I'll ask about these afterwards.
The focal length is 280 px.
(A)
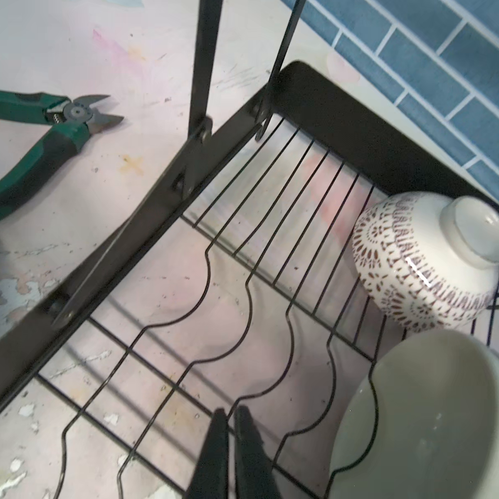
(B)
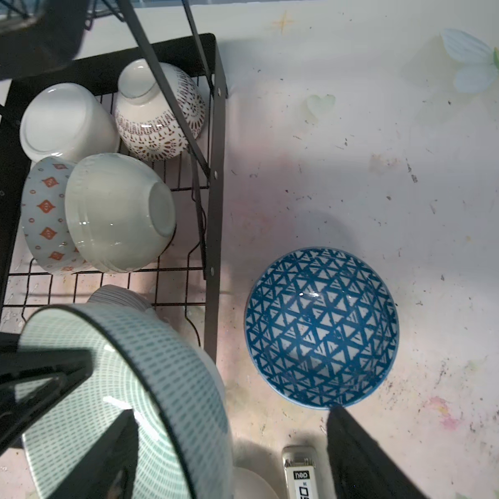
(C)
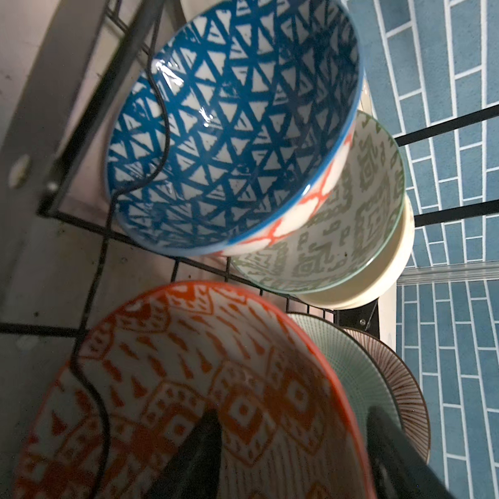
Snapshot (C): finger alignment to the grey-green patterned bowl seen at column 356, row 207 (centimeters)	right 4.7 / up 3.1
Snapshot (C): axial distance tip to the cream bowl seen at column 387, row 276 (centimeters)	9.7
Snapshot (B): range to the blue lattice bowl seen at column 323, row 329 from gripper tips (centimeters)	19.2
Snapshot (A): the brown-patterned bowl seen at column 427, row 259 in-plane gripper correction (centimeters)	right 13.8 / up 0.3
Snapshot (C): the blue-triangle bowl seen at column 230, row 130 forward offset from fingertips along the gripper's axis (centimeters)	10.8
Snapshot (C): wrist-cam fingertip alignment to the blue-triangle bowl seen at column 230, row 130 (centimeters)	left 3.1 / up 7.8
